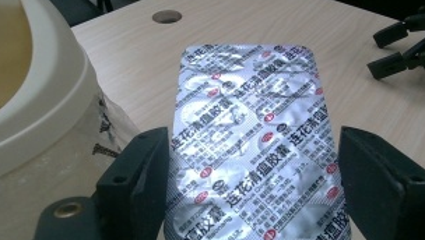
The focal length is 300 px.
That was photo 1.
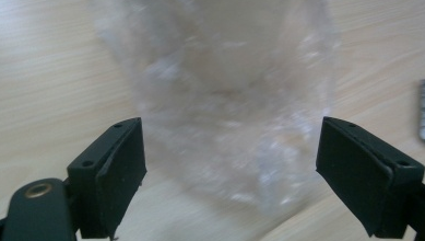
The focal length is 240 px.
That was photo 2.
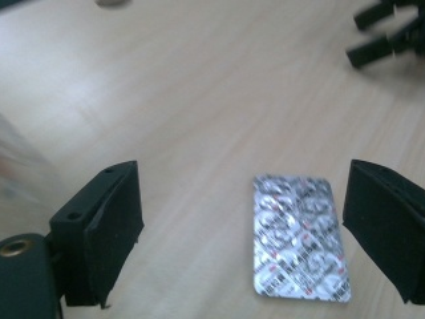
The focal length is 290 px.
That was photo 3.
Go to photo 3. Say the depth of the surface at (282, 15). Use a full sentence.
The surface at (282, 15) has a depth from the camera of 39.0 centimeters.
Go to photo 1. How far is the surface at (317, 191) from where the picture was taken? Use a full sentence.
The range from the camera to the surface at (317, 191) is 9.3 centimeters.
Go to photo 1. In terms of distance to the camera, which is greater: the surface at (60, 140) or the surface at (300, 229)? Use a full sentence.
As for the surface at (60, 140) and the surface at (300, 229), the farther away is the surface at (60, 140).
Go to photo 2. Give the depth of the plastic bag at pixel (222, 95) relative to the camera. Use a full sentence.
From the lens, the plastic bag at pixel (222, 95) is about 21.7 centimeters away.
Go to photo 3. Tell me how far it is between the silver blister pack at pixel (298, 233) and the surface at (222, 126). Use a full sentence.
The actual distance between the silver blister pack at pixel (298, 233) and the surface at (222, 126) is close to 11.6 centimeters.
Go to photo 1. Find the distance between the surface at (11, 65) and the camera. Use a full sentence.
The z-distance from the camera to the surface at (11, 65) is 17.2 centimeters.
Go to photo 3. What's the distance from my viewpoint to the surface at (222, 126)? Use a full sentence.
From the look of it, the surface at (222, 126) is 26.4 centimeters from the camera.
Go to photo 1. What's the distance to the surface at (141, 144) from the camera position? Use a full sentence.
The camera depth at the surface at (141, 144) is 8.8 centimeters.
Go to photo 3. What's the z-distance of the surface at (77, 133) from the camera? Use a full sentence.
The camera depth at the surface at (77, 133) is 25.9 centimeters.
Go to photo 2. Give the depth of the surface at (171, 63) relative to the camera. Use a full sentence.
The surface at (171, 63) has a depth from the camera of 23.8 centimeters.
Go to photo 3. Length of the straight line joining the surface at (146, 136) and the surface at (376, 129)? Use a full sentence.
The direct distance between the surface at (146, 136) and the surface at (376, 129) works out to 21.0 centimeters.
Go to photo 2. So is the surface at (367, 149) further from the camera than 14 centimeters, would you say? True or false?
False
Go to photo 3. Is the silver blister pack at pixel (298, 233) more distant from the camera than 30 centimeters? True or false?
False
